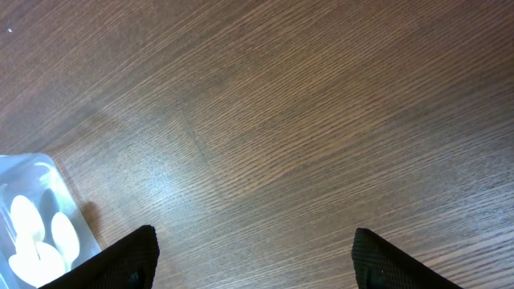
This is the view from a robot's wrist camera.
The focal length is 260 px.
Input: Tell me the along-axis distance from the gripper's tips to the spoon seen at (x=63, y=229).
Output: Still 5.5 in.
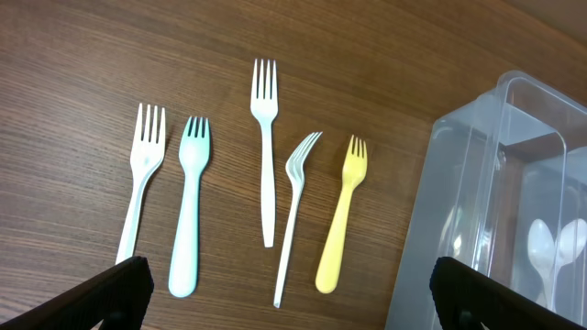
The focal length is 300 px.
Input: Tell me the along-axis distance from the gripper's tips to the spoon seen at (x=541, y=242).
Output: Still 8.0 in.
